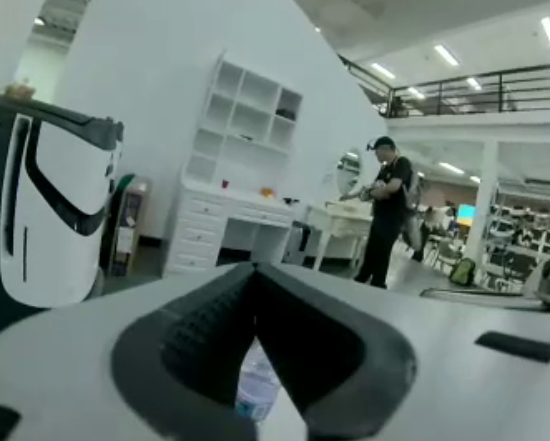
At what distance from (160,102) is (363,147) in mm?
2566

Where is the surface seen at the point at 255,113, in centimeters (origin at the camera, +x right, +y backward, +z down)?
(-18.6, -227.0, -102.2)

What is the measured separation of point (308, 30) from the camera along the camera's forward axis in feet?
7.76

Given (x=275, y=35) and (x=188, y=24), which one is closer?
(x=188, y=24)

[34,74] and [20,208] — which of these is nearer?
[20,208]

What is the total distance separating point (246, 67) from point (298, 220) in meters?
1.81

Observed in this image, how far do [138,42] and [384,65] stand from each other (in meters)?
7.33

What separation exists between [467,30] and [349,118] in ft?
14.72

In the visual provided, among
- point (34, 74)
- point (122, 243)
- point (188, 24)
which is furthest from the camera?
point (34, 74)

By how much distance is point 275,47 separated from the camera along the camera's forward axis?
7.409 ft

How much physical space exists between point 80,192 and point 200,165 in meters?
1.37

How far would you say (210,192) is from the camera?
76.07 inches

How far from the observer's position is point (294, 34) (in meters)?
2.31

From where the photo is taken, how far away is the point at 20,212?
0.71 m

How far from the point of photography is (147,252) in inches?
86.47

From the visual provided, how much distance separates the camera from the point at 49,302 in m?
0.87

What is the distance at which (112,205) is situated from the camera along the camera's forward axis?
1696 millimetres

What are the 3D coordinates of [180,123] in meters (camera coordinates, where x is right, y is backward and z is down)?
(-0.885, -2.100, -0.866)

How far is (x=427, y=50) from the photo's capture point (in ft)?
16.85

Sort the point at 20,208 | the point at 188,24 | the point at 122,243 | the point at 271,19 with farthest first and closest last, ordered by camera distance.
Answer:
the point at 271,19 → the point at 188,24 → the point at 122,243 → the point at 20,208

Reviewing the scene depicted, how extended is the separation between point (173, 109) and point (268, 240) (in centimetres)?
158.7

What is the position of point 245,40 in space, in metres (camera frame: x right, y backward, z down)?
(-0.286, -2.098, -1.809)

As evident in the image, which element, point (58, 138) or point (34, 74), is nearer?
point (58, 138)
